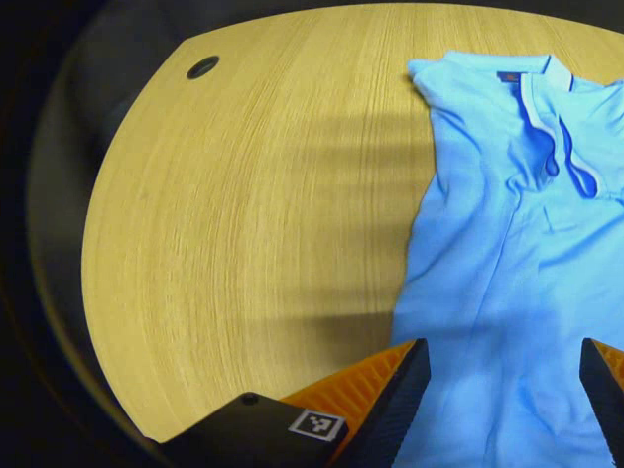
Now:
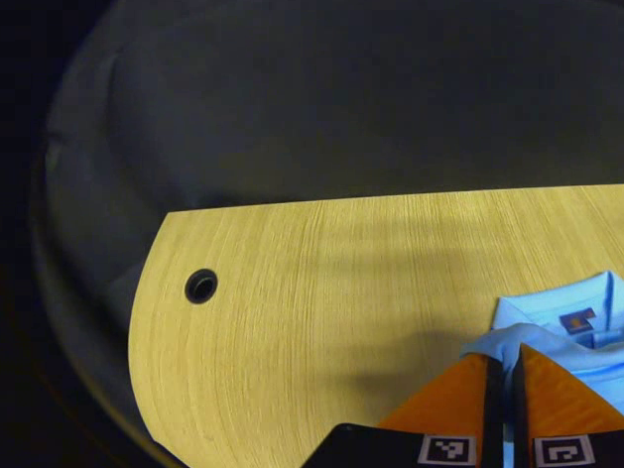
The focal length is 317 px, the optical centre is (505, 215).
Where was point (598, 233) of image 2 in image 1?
[549, 47]
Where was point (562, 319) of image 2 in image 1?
[498, 73]
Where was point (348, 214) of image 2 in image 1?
[345, 18]
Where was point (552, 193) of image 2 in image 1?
[516, 20]
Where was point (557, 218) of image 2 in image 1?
[515, 32]
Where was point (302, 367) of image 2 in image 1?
[277, 99]
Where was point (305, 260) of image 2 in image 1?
[303, 43]
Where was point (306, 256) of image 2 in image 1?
[304, 41]
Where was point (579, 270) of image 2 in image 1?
[524, 61]
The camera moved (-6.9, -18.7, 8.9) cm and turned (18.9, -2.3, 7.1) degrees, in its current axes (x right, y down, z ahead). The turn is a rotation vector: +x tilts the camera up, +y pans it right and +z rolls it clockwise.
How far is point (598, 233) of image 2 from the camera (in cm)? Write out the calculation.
In image 1: (549, 47)
Lens distortion: too large to triangulate
Depth by eye ≈ 43.4 cm
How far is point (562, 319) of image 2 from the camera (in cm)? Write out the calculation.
In image 1: (498, 73)
Lens distortion: too large to triangulate
Depth by eye ≈ 31.6 cm
